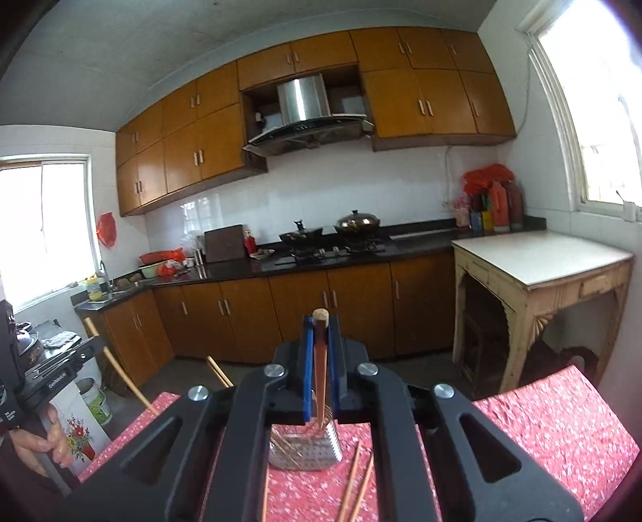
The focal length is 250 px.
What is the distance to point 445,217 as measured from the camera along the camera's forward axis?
1.766 metres

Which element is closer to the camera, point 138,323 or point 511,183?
point 511,183

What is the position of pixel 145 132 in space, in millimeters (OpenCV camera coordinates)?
(-1625, -1207, 1628)

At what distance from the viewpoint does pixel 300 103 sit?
145.1cm

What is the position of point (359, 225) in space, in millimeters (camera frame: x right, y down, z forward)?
(247, -228, 1535)

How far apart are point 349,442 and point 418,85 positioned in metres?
1.865

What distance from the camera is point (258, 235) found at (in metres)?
2.052

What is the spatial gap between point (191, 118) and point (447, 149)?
2.074m

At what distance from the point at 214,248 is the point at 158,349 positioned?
104.5cm

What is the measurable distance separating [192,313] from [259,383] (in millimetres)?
1907

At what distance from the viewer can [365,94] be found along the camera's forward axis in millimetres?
1391

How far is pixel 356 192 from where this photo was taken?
1.848 meters

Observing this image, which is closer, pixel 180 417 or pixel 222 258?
pixel 180 417

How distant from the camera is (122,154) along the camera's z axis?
172.0 centimetres

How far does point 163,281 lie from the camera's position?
1757 millimetres

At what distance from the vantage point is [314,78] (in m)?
1.403

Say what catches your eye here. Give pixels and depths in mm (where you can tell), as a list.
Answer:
- darker chopstick (319,385)
- perforated metal utensil holder (305,449): 335 mm

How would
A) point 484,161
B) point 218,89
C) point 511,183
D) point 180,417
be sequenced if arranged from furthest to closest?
point 484,161, point 218,89, point 511,183, point 180,417
